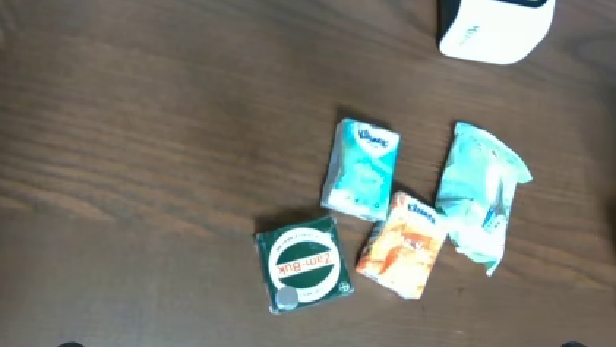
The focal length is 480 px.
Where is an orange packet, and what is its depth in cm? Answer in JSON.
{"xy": [406, 240], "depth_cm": 37.6}
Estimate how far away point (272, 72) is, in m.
0.41
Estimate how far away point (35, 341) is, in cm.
33.4
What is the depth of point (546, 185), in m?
0.45
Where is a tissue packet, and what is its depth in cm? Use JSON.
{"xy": [483, 172], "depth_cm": 40.0}
